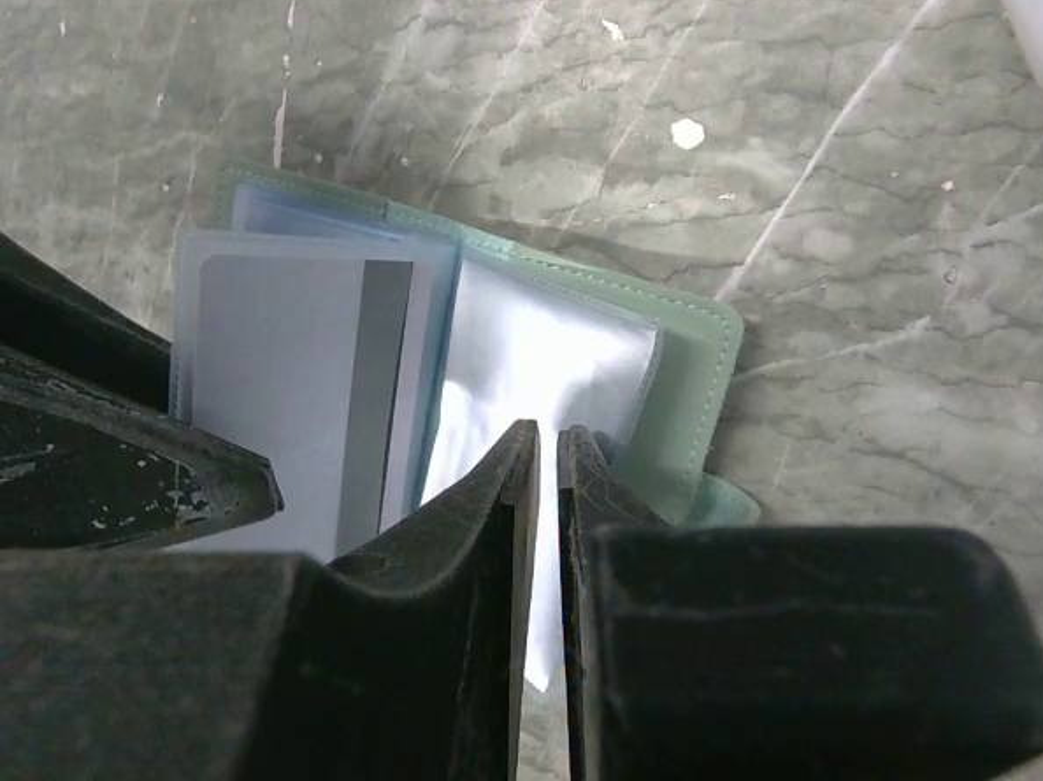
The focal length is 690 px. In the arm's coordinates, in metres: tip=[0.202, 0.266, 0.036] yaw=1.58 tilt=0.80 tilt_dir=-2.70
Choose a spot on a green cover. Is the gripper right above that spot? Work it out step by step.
Green cover: at (661, 465)
Going straight down, the gripper lands at: (577, 422)
Offset right in the image ≈ 0.018 m
Offset up in the image ≈ -0.011 m
Image right, in the arm's axes = (cos(yaw), sin(yaw)) = (cos(1.58), sin(1.58)) = (-0.009, 1.000)
Image up, in the arm's axes = (-sin(yaw), cos(yaw)) = (-1.000, -0.009)
Move = offset right × image right + offset up × image up = 0.018 × (-0.009, 1.000) + (-0.011) × (-1.000, -0.009) = (0.011, 0.018) m
Target = tip + move = (0.202, 0.266) + (0.011, 0.018) = (0.213, 0.284) m
Length of the move = √(0.011² + 0.018²) = 0.021 m
Lined up (within 0.02 m)? 0.021 ≥ 0.02, so no
